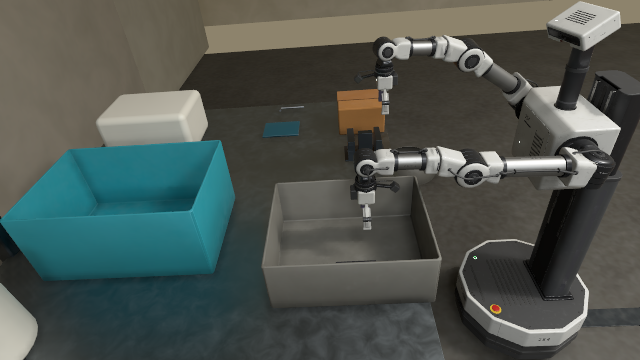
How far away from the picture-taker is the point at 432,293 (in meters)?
1.124

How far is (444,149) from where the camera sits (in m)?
1.174

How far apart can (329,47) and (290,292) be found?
16.309ft

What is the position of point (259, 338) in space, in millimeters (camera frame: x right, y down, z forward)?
(-166, 436, 1100)

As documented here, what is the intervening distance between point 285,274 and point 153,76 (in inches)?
145.16

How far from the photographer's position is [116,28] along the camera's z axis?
3.315 metres

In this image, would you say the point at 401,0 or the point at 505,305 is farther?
the point at 401,0

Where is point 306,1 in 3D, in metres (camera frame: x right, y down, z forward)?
(-0.227, -3.001, 6.723)

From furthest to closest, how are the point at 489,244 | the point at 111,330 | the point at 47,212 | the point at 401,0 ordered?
the point at 401,0, the point at 489,244, the point at 47,212, the point at 111,330

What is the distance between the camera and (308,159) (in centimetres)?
180.1

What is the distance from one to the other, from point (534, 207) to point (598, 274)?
1.924ft

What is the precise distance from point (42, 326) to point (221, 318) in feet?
1.765

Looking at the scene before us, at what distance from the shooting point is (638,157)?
3030mm

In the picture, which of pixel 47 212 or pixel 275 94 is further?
pixel 275 94

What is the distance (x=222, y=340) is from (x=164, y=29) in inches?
166.19

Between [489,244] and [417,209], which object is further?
[489,244]

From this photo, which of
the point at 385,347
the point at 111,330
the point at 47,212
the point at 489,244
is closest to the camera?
the point at 385,347

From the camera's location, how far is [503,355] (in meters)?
1.879

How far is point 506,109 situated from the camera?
12.414 feet

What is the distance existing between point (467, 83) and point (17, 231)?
4.167 m

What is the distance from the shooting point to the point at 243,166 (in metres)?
1.795

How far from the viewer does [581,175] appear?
46.16 inches

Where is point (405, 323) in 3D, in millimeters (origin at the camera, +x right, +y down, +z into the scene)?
(236, 396, 1104)
